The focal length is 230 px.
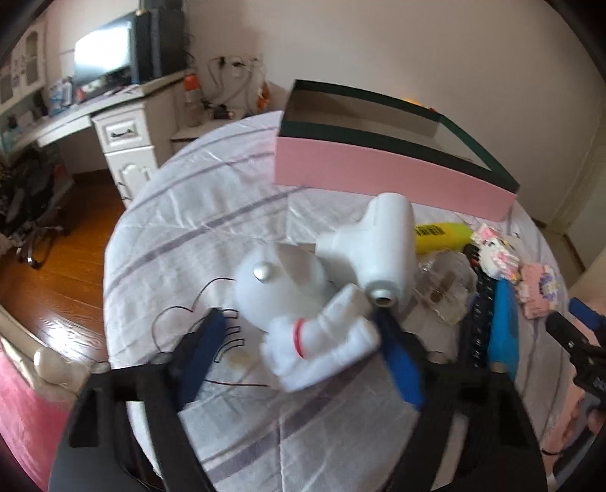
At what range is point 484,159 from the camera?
227 mm

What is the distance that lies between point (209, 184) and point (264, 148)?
0.087 metres

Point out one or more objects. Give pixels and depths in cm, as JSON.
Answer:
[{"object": "bed", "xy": [189, 235], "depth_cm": 14.5}]

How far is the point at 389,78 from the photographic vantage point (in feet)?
3.101

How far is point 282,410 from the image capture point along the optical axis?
3.42 inches

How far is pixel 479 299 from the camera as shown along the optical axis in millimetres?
122

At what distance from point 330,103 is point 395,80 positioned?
3.432ft

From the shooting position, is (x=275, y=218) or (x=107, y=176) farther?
(x=107, y=176)

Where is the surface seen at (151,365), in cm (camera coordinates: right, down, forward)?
(-4.9, 4.0, 6.1)

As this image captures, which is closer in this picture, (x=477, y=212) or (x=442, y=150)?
(x=477, y=212)

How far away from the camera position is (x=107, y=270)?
125mm

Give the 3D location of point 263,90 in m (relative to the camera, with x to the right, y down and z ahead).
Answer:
(-0.166, -0.782, 0.954)

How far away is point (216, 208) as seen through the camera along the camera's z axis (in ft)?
0.541

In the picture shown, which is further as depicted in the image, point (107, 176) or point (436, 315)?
point (107, 176)

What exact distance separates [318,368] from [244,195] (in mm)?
145

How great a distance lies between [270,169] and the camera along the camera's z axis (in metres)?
0.209

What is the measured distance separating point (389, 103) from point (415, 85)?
1.059 metres

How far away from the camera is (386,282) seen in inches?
3.74
